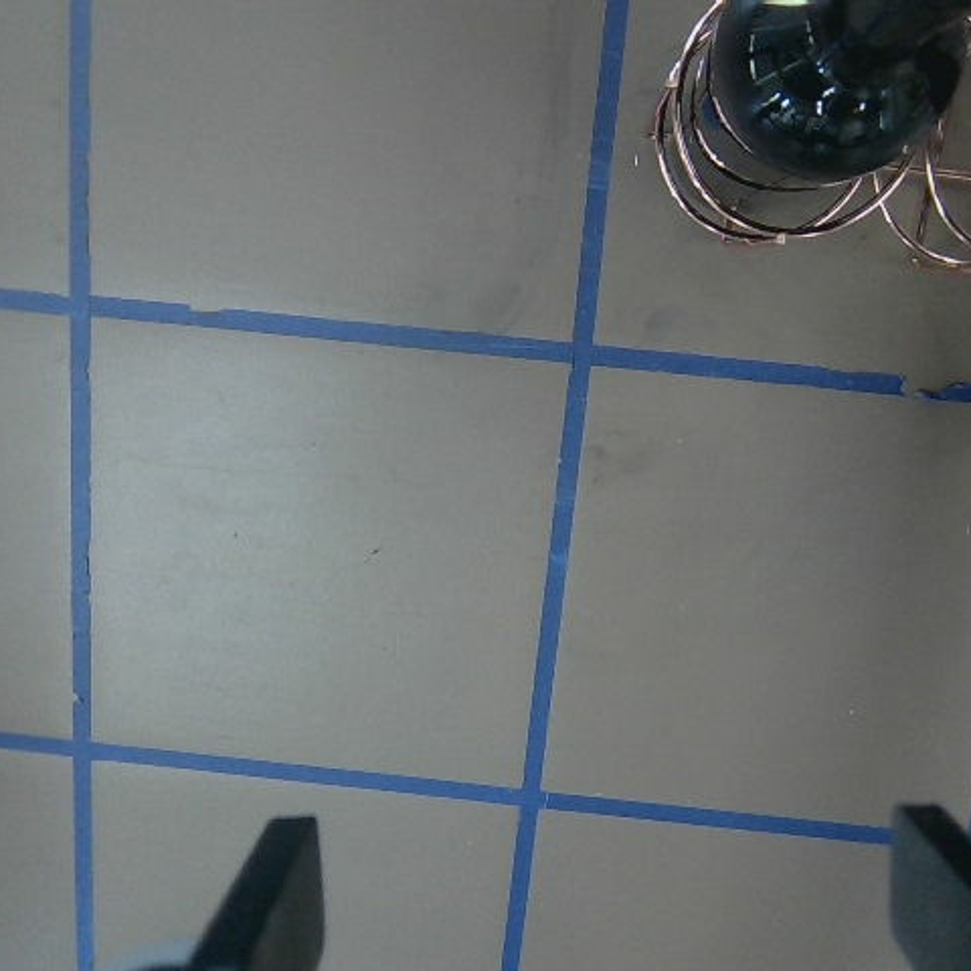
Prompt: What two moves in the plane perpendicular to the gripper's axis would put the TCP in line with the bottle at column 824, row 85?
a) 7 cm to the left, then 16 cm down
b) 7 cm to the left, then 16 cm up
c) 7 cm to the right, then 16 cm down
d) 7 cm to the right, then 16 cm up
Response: d) 7 cm to the right, then 16 cm up

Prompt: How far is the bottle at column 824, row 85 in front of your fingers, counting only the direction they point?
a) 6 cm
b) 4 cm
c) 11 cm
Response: c) 11 cm

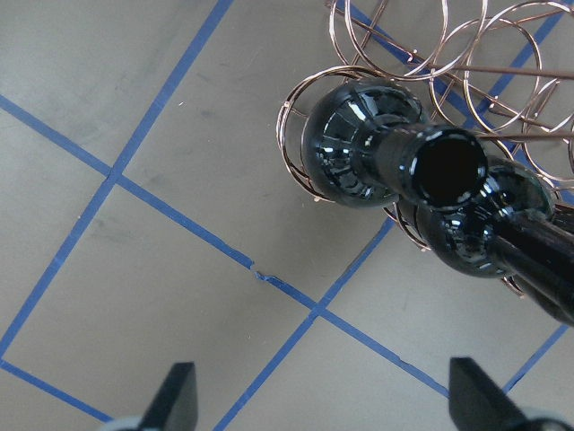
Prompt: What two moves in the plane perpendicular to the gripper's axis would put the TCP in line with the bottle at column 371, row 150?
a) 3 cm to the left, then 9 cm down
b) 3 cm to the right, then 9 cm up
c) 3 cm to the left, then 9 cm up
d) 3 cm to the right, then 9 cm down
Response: b) 3 cm to the right, then 9 cm up

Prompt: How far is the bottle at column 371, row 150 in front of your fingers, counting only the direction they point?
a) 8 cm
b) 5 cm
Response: a) 8 cm

